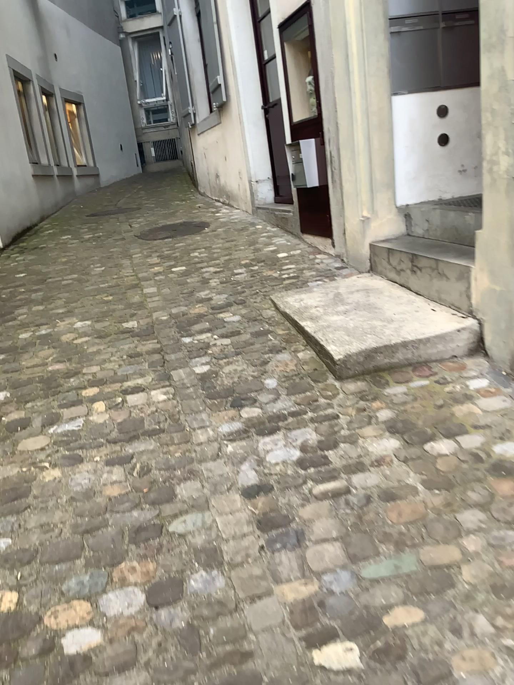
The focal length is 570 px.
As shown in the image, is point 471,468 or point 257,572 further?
point 471,468

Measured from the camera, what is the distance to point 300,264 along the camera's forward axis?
3.87 metres

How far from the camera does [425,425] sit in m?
2.06

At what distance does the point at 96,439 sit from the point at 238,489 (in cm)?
65

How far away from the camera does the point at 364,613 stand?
4.60 feet

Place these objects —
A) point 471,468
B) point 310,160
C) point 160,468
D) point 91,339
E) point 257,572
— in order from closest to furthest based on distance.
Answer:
point 257,572
point 471,468
point 160,468
point 91,339
point 310,160

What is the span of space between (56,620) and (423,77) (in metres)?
3.24

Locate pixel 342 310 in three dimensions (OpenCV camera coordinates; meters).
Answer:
(0.44, -0.12, 2.86)

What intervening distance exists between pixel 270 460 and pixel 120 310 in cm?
185

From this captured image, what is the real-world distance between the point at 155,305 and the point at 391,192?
159 centimetres

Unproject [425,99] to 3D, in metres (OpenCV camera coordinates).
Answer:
(0.99, -1.38, 3.33)

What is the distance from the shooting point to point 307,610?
55.9 inches

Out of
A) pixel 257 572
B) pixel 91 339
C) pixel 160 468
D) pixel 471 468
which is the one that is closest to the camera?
pixel 257 572

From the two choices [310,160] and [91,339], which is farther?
[310,160]

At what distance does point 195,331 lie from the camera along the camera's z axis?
301 centimetres

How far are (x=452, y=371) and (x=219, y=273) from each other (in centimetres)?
201

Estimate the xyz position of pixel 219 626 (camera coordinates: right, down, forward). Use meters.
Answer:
(-0.09, 0.71, 1.40)

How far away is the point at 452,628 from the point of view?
4.42 ft

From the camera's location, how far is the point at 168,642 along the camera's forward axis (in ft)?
4.49

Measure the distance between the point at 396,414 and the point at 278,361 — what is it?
0.65m

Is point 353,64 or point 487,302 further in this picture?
point 353,64

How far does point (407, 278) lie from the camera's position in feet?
9.82

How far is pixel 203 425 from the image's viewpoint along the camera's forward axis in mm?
2201
